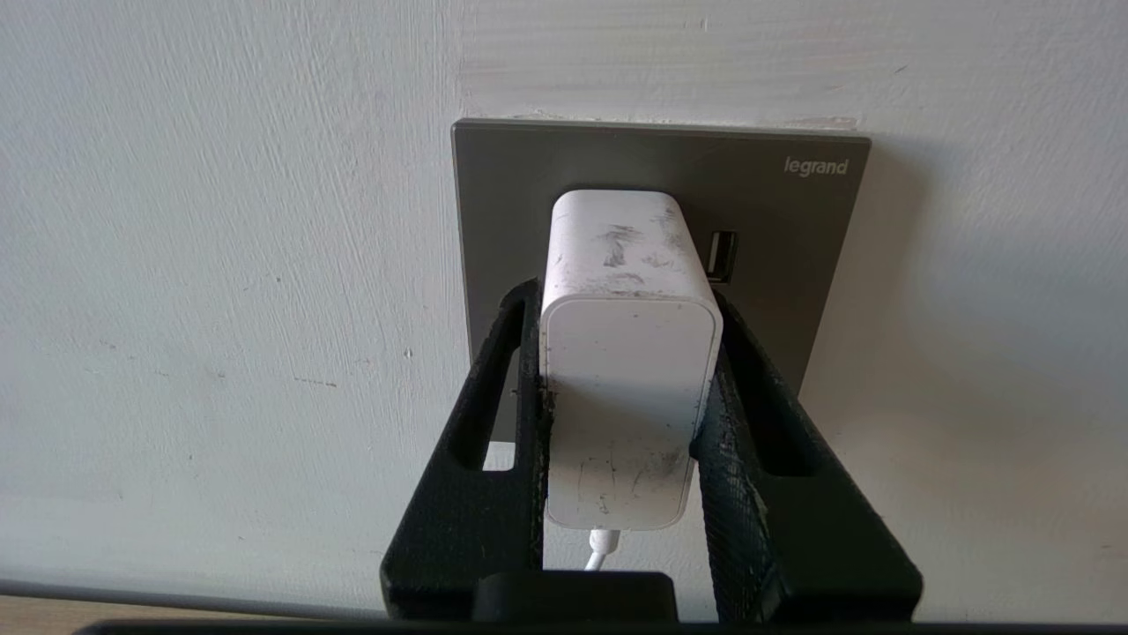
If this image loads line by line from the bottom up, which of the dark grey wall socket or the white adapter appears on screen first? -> the white adapter
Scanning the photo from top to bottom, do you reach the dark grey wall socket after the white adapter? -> no
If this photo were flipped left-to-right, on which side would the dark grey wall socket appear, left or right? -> left
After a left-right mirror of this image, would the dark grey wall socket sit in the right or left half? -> left
